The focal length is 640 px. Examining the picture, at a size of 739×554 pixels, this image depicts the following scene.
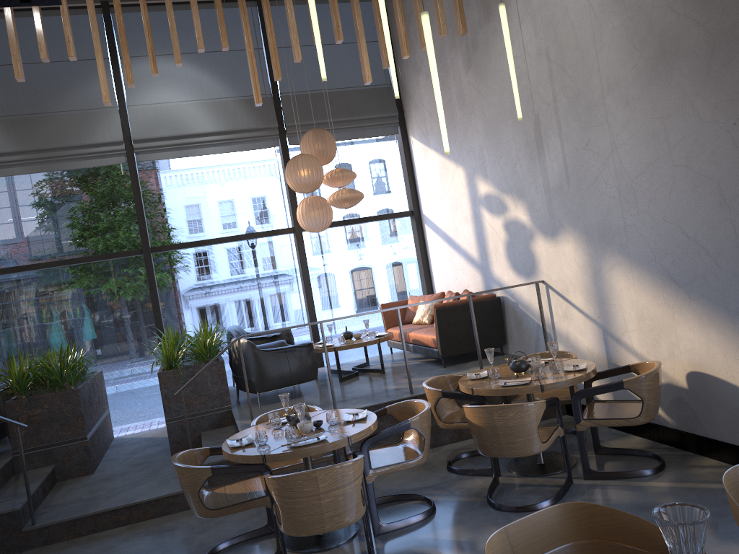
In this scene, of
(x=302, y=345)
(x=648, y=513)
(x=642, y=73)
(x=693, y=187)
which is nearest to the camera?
(x=648, y=513)

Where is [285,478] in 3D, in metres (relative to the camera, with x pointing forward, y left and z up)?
(3.49, 0.46, -1.10)

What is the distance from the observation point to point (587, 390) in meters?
4.65

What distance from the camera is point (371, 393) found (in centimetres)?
654

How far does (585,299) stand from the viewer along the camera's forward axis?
5.93m

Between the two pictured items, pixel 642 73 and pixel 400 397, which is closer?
pixel 642 73

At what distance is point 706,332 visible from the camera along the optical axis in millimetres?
4589

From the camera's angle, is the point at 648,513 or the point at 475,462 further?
the point at 475,462

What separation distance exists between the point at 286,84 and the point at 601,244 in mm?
5397

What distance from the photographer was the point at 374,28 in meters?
9.54

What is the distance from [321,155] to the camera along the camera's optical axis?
8.04 meters

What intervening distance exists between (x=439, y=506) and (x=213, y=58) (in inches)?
271

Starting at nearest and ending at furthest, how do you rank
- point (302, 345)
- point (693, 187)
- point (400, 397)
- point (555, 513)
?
point (555, 513)
point (693, 187)
point (400, 397)
point (302, 345)

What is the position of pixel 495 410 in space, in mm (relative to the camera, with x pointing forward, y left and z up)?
(4262, -839, -891)

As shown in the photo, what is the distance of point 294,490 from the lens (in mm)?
3490

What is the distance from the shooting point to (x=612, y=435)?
5.64 metres

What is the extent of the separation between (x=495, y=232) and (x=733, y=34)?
3661mm

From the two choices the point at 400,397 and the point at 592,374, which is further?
the point at 400,397

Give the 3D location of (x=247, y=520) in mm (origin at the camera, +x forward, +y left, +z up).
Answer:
(5029, 956, -1914)

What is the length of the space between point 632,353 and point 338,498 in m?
3.10

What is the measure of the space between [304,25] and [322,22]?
276 mm

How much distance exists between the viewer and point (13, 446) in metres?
6.40

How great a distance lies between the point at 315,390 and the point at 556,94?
4.02m
